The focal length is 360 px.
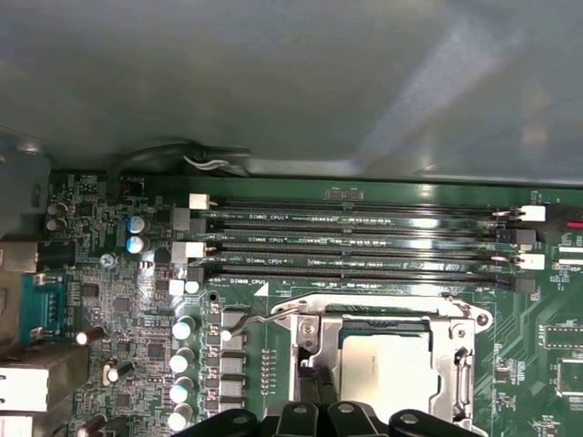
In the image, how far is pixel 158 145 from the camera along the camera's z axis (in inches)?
5.10

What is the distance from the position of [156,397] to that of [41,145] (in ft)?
0.39

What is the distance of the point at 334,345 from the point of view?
0.525ft

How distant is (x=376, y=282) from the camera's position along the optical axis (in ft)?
0.55

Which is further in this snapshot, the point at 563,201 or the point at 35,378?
the point at 563,201

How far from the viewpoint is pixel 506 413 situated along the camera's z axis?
0.550 ft

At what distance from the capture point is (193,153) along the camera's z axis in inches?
5.34

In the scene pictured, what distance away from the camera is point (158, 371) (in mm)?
168

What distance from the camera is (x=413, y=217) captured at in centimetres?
16.8

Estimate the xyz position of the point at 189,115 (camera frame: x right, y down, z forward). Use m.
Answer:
(-0.029, -0.030, 0.101)

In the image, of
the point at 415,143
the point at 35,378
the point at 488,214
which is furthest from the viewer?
the point at 488,214

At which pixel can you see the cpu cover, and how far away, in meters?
[460,365], 0.162 meters

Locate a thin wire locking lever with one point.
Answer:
(274,315)

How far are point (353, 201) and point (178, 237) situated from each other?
0.274 feet

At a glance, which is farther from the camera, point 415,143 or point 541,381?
point 541,381

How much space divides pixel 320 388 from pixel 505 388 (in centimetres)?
10.1

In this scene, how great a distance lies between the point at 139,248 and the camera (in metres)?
0.16

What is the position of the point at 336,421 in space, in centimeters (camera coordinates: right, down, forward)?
(1.2, 5.2, 9.3)

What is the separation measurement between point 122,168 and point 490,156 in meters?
0.13
